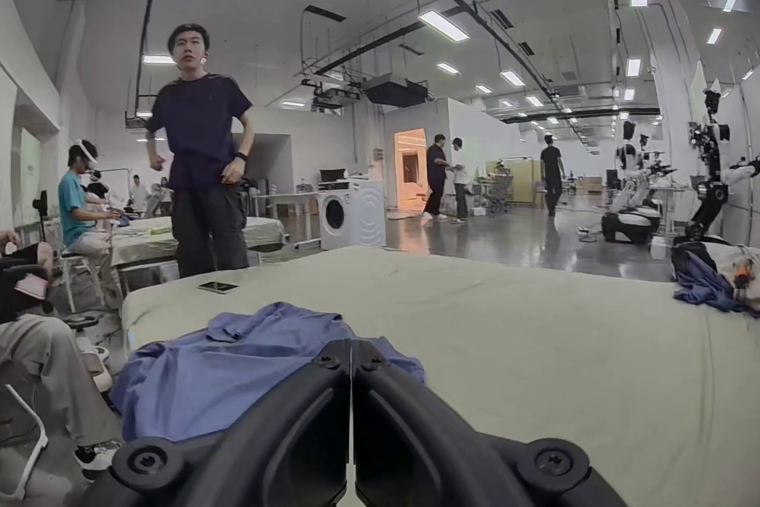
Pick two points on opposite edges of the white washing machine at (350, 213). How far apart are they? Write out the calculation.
True size ≈ 77.3 cm
Edge pixels: (319, 215), (384, 212)
Size in the image = sqrt((384 - 319)^2 + (215 - 212)^2) = 65 px
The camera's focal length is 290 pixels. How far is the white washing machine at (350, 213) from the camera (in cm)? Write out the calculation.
Depth = focal length * true size / size in the image = 290 * 77.3 / 65 = 344.9 cm
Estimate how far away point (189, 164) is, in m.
1.227
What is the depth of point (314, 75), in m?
6.899
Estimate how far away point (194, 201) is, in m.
1.279
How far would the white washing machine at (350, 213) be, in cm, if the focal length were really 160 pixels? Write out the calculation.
Depth = focal length * true size / size in the image = 160 * 77.3 / 65 = 190.3 cm
